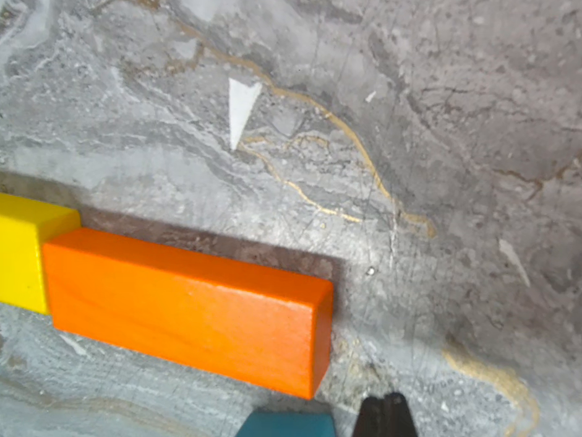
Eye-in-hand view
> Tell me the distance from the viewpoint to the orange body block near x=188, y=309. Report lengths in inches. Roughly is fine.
5in.
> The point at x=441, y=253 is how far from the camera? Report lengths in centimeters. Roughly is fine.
11cm.
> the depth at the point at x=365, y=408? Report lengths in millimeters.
88mm.
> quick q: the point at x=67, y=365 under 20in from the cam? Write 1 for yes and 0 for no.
1
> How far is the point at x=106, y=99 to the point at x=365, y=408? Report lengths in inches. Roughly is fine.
4in.
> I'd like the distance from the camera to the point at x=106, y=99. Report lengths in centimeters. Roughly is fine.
14cm.
